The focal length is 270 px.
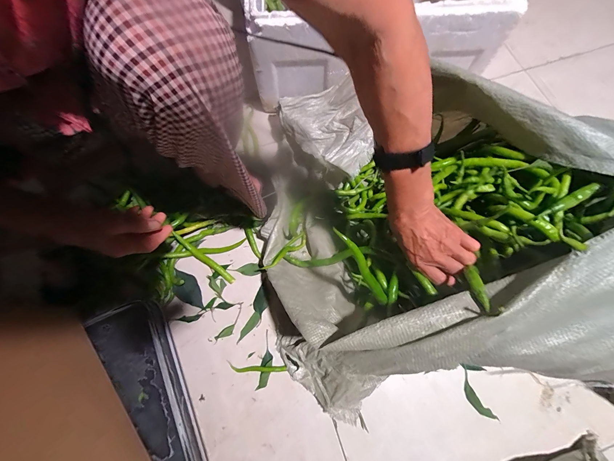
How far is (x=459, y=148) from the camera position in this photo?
1.820ft

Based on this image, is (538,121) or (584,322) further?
(538,121)

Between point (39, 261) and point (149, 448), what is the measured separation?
0.396 meters

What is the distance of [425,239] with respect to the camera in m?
0.364

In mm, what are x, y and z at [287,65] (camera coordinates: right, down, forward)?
(-41, -350, 566)

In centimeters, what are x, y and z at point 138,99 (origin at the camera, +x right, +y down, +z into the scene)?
(-12.6, -9.8, 19.9)

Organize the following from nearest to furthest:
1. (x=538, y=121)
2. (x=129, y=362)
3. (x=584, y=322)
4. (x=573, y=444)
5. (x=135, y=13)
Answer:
(x=135, y=13), (x=584, y=322), (x=538, y=121), (x=129, y=362), (x=573, y=444)

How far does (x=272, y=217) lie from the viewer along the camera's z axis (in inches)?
20.71

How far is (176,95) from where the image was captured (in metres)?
0.200

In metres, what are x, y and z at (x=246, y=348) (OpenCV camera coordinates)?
(-0.118, 0.230, 0.519)

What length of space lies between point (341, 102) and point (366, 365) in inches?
19.45

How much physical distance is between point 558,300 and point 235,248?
523 mm

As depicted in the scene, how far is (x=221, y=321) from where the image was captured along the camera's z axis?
0.532 m

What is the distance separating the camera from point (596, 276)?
29.8cm

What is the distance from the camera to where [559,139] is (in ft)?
1.167

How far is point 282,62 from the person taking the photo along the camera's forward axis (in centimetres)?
55.8

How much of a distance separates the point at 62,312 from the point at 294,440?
0.438m

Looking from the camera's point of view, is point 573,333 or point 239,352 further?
point 239,352

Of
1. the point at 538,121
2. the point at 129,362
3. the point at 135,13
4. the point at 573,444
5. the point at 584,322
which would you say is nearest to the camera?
the point at 135,13

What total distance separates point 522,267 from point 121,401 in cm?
61.8

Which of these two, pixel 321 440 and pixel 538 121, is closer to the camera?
pixel 538 121

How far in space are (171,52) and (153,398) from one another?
469mm

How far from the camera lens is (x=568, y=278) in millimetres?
291
